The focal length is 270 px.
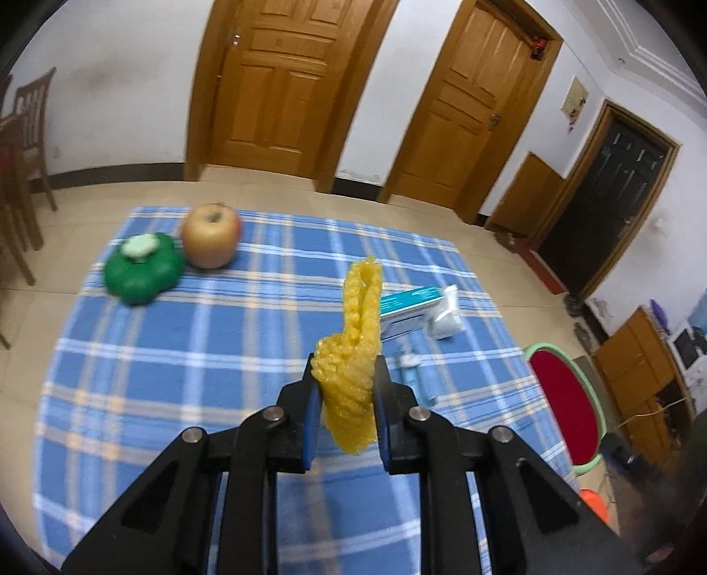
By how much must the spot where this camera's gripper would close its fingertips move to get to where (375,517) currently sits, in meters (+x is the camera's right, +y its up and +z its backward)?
(0.019, -0.127, -0.014)

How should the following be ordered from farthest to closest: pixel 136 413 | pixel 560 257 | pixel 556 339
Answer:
pixel 560 257
pixel 556 339
pixel 136 413

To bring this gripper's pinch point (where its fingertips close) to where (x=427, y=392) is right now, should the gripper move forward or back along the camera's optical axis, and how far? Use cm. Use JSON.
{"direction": "forward", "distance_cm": 10.7}

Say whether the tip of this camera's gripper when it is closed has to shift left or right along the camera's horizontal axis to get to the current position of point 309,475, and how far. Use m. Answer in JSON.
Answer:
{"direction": "left", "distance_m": 0.028}

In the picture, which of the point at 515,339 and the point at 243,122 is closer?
the point at 515,339

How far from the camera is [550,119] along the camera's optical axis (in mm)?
1481

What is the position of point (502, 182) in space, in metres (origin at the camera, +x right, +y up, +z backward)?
(1.325, 0.959, -1.956)

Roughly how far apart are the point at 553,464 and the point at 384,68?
1774 millimetres

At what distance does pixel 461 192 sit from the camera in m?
2.206

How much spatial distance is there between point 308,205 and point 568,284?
2.555 metres

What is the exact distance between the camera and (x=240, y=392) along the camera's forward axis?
7.38 inches

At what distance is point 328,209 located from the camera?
1600mm

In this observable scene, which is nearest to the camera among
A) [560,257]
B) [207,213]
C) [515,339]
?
[207,213]

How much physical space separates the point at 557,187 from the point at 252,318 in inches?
118.02

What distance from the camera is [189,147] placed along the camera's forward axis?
124.6cm

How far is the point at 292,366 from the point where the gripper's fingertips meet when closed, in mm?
105

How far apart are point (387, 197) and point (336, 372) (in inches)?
76.20

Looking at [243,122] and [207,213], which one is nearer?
[207,213]

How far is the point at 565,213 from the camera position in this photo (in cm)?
212.6

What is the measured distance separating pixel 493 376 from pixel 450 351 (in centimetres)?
6.6

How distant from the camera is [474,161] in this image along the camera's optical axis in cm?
199.1

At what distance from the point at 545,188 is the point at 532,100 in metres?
0.939

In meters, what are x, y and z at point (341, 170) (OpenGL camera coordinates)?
(-0.059, 0.794, -1.655)

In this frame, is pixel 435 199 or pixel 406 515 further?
pixel 435 199

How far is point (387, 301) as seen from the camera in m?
0.238

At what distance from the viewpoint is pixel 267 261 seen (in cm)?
30.0

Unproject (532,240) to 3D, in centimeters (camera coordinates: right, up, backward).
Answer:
(197.7, 56.3, -242.7)
